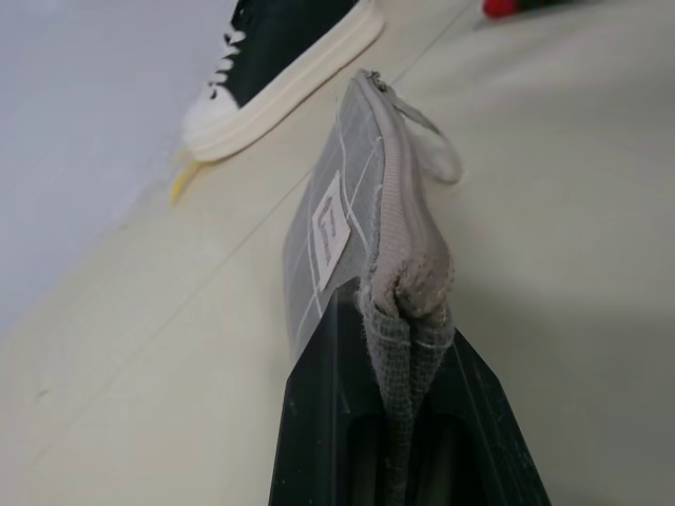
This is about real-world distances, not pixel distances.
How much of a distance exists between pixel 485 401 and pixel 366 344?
1.9 centimetres

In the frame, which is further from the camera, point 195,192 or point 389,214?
point 195,192

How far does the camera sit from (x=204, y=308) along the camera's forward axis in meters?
0.297

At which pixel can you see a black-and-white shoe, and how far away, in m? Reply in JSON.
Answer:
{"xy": [280, 63], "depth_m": 0.432}

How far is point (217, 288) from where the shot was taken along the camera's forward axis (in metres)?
0.305

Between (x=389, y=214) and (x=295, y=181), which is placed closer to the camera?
(x=389, y=214)

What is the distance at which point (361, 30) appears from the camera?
437 millimetres

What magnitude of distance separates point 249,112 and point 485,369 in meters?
0.432

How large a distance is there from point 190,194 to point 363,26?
0.265 m

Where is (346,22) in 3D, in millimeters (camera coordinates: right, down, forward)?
(12, -242, 429)

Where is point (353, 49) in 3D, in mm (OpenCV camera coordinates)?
(20, -220, 441)

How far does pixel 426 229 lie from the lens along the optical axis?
7.2 centimetres

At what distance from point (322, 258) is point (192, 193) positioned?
15.14 inches

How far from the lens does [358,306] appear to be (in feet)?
0.236

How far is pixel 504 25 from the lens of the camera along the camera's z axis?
1.022 feet

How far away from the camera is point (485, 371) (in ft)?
0.213

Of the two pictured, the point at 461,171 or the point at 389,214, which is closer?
the point at 389,214

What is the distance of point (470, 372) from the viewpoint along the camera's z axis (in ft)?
0.211
